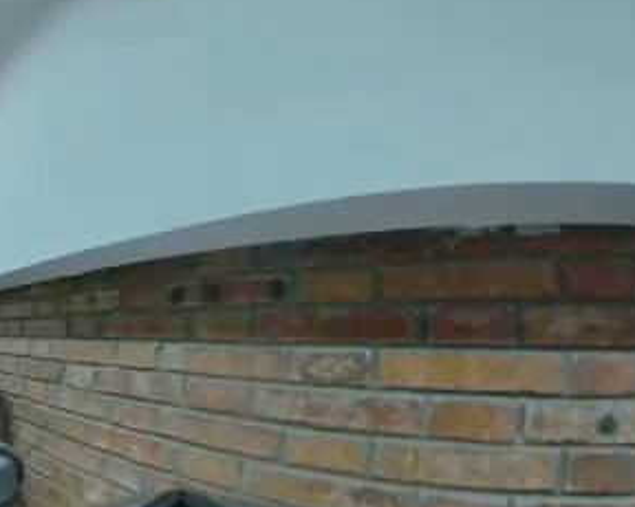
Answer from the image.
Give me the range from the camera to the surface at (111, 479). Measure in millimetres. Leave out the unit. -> 439
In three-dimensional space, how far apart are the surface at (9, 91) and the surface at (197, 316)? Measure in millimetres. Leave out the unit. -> 1292
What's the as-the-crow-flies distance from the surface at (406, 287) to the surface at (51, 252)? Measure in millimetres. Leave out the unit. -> 601
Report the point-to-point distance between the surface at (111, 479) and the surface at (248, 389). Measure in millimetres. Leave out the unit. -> 346
